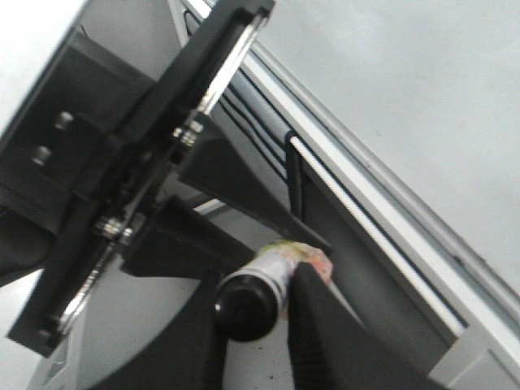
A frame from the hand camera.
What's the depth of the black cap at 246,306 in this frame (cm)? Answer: 8.8 centimeters
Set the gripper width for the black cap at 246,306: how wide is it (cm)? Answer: 1.4 centimeters
